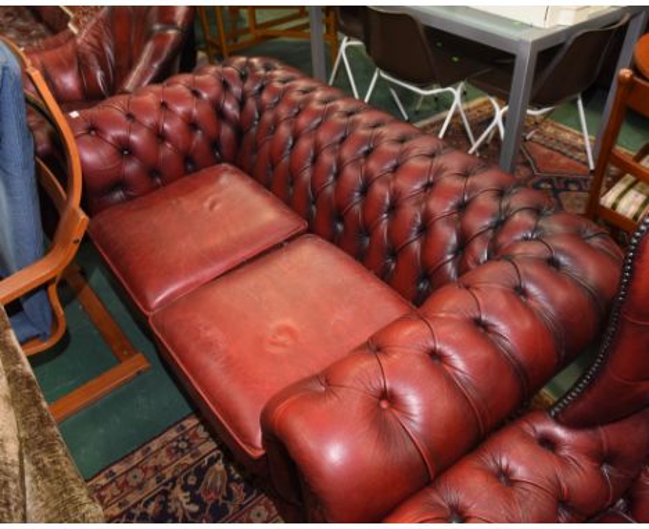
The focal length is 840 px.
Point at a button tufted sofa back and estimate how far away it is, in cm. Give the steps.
Pixel: (326, 169)
Edges: (85, 111), (617, 252)
Span in pixels = √((617 - 85)² + (252 - 111)²) = 550 px
Physical span ≈ 140.3 cm
Depth = focal length · physical span / span in pixels = 840 · 140.3 / 550 = 214.3 cm
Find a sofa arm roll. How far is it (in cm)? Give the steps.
Pixel: (434, 381)
Edges: (279, 495), (615, 254)
Span in pixels = √((615 - 279)² + (495 - 254)²) = 413 px
Physical span ≈ 76.3 cm
Depth = focal length · physical span / span in pixels = 840 · 76.3 / 413 = 155.2 cm
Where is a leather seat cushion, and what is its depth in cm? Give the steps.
Pixel: (271, 333)
Edges: (187, 385), (368, 272)
Span in pixels = √((368 - 187)² + (385 - 272)²) = 213 px
Physical span ≈ 48.2 cm
Depth = focal length · physical span / span in pixels = 840 · 48.2 / 213 = 190.1 cm
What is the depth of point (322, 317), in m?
1.902
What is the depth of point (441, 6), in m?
2.596
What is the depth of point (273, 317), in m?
1.910
